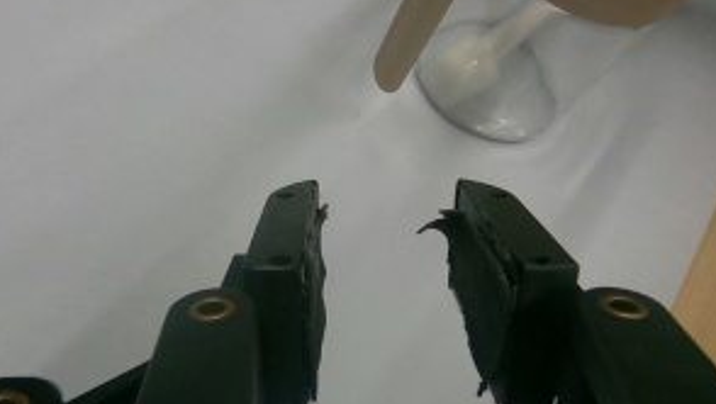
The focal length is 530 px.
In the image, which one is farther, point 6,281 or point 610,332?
point 6,281

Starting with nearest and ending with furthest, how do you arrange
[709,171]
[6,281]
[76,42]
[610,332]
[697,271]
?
[610,332] < [6,281] < [76,42] < [697,271] < [709,171]

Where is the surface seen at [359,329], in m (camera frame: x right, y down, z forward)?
(0.000, 0.047, 0.192)

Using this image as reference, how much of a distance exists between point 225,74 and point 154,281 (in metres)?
0.10

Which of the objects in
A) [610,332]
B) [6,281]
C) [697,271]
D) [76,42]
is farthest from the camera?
[697,271]

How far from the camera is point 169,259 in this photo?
185 millimetres

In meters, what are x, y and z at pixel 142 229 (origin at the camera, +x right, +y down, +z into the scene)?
(-0.077, 0.010, 0.187)

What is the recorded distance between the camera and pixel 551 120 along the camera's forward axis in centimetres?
26.0

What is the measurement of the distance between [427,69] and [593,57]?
0.07 meters

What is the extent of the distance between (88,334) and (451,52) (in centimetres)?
19.1

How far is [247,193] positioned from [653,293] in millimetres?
184

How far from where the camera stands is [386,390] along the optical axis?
0.18m

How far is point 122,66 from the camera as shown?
0.22 meters

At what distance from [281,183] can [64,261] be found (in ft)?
0.27

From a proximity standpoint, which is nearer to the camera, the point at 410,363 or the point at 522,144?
the point at 410,363

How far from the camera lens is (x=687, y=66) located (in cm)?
31.7

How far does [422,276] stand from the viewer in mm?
209

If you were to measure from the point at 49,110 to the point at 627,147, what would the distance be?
0.27m

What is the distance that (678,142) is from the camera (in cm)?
28.5

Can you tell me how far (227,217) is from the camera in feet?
0.65

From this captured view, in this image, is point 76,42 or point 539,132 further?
point 539,132

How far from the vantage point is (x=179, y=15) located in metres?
0.23

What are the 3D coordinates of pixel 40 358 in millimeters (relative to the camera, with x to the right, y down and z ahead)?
(-99, 49, 160)
